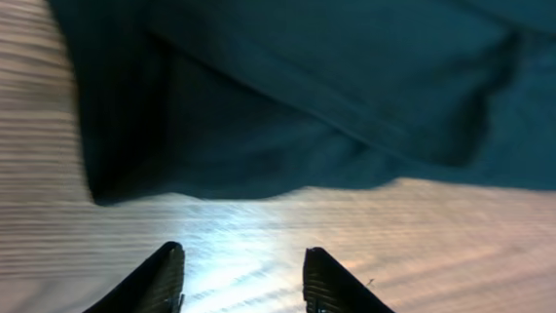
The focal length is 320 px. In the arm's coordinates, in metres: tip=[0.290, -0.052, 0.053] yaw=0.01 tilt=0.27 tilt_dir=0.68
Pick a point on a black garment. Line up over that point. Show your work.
Black garment: at (277, 82)
Where the gripper would land: (218, 183)
Offset right in the picture ≈ 0.027 m
Offset up in the picture ≈ 0.047 m
Picture right, in the arm's axes = (cos(yaw), sin(yaw)) = (cos(0.01), sin(0.01)) = (1.000, 0.010)
Picture up, in the arm's axes = (-sin(yaw), cos(yaw)) = (-0.010, 1.000)
Move = offset right × picture right + offset up × picture up = 0.027 × (1.000, 0.010) + 0.047 × (-0.010, 1.000) = (0.027, 0.047) m
Goal = tip + move = (0.290, -0.052) + (0.027, 0.047) = (0.317, -0.005) m
Length of the move = √(0.027² + 0.047²) = 0.054 m
Lined up before moving (within 0.02 m)? 0.054 ≥ 0.02, so no
